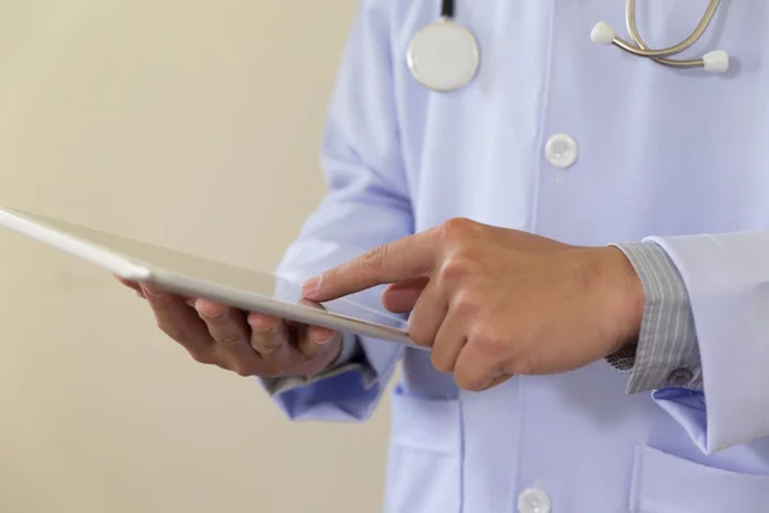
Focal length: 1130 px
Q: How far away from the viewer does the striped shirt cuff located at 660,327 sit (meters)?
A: 0.584
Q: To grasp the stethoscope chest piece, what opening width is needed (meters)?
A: 0.046
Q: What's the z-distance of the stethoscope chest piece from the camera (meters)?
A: 0.708
